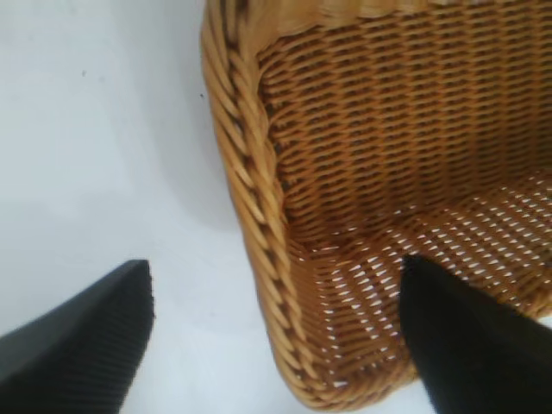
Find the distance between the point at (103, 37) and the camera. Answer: 20.9 centimetres.
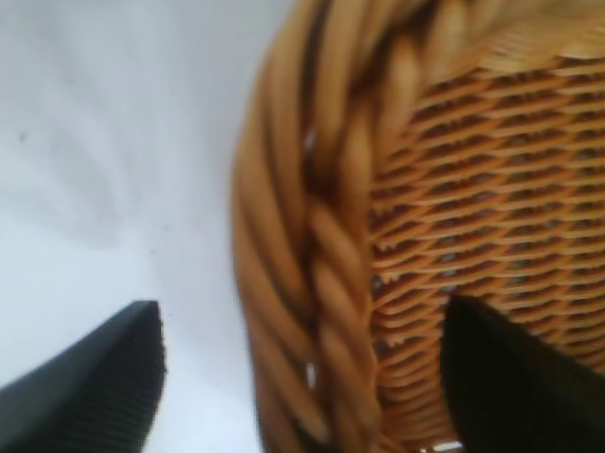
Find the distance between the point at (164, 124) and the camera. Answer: 14.4 centimetres.
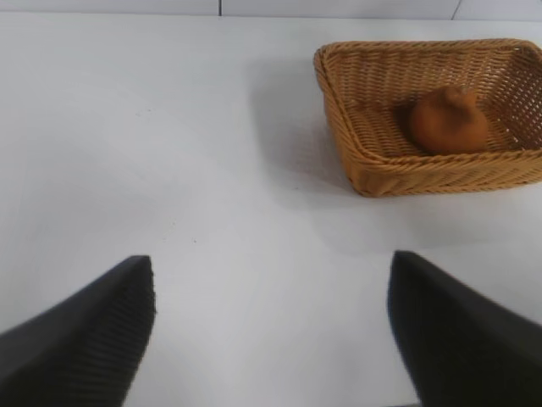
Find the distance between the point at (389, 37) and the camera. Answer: 67.8 centimetres.
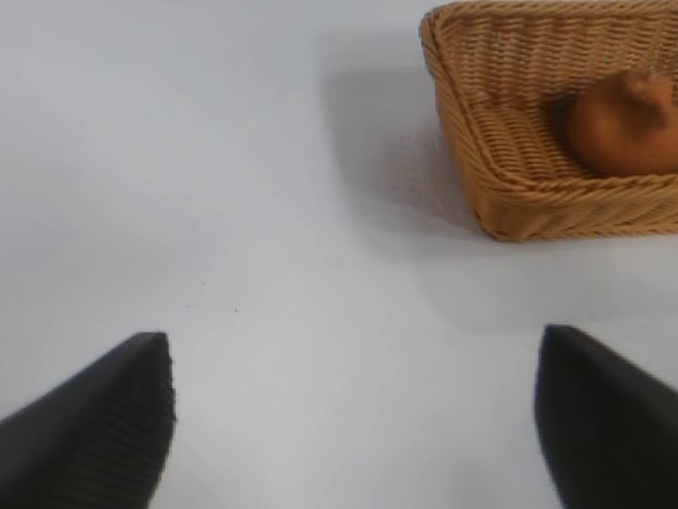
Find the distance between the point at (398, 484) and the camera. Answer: 36.5 centimetres.
